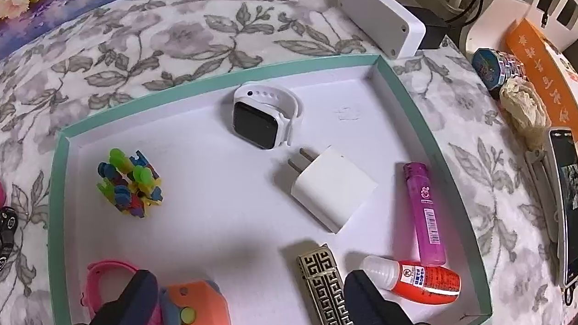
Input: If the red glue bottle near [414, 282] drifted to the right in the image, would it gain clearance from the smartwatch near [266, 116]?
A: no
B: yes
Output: B
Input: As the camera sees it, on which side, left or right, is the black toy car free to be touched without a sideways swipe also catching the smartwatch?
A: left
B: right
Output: A
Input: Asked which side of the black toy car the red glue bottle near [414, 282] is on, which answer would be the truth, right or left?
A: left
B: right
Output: B
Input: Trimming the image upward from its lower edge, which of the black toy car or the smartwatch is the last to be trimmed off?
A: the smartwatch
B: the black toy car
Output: A
